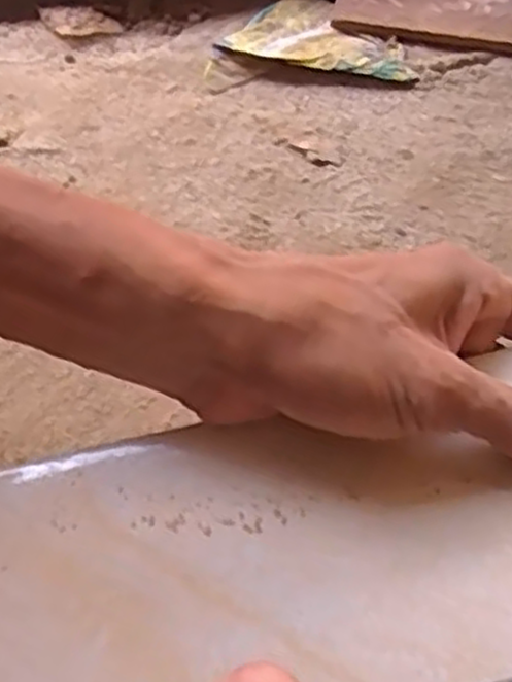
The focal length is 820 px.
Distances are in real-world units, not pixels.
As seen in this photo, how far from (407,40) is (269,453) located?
0.388 metres

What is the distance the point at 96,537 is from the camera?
266mm

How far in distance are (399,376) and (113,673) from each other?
0.389 feet

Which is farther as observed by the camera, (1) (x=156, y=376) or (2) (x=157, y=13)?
(2) (x=157, y=13)

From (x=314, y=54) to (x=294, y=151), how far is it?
8.9cm

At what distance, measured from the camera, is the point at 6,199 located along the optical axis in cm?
26.3

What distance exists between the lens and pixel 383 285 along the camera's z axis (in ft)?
0.856

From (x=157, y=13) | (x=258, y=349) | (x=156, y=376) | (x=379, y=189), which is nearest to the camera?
(x=258, y=349)

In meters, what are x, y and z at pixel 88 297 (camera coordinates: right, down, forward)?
(-0.052, -0.014, 0.257)

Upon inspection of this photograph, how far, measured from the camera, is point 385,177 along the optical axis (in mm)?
474

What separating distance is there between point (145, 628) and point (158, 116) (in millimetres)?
356

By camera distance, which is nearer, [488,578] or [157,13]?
[488,578]

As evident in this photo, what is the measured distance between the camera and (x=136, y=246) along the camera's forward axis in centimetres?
25.3

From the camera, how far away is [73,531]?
26.8 cm

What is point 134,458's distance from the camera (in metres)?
0.278

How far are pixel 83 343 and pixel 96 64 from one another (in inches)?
14.24

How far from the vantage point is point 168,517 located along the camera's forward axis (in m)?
0.267

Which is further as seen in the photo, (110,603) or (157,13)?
(157,13)

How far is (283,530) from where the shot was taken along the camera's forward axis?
264mm

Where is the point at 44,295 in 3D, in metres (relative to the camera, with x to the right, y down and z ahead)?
(-0.066, -0.015, 0.264)

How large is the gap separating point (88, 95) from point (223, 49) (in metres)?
0.095

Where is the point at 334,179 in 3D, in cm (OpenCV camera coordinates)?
(4.6, -9.5, 47.5)

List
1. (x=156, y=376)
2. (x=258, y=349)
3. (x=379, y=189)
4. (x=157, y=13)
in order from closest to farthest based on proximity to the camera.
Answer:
(x=258, y=349) < (x=156, y=376) < (x=379, y=189) < (x=157, y=13)
